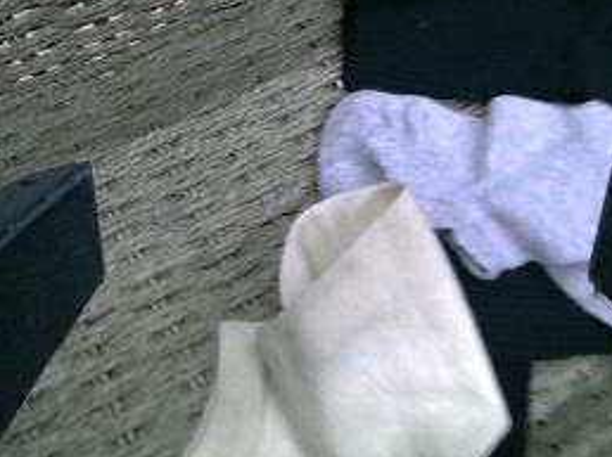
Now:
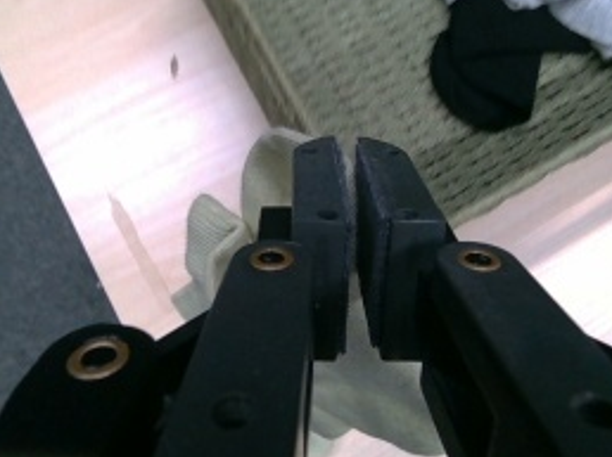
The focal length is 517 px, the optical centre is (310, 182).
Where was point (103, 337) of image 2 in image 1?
on the gripper
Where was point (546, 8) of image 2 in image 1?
[539, 267]
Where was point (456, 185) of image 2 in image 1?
out of view
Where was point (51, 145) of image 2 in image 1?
out of view
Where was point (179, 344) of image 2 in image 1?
on the gripper
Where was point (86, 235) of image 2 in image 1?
out of view
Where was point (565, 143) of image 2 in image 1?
out of view
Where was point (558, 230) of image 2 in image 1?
out of view
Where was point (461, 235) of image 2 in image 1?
out of view
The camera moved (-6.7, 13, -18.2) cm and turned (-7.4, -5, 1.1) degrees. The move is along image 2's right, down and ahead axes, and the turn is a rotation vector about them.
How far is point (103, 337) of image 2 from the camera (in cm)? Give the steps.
In image 1: it moves with the camera, so can't triangulate
Depth by eye ≈ 6.4 cm
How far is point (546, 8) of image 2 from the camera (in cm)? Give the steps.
In image 1: (539, 267)
Lens distortion: small
Without the rotation = (539, 267) rotated by (7.4, 5, -1.1) degrees = (593, 197)
Disparity in y = 197 - 8 = 189 px
Pixels from centre = 197 - 182 = 15 px
Depth = (focal length × move down - pixels from centre × move ahead) / disparity = (517 × 13 - 15 × (-18.2)) / 189 = (6721 - (-273)) / 189 = 6994 / 189 = 37.0 cm
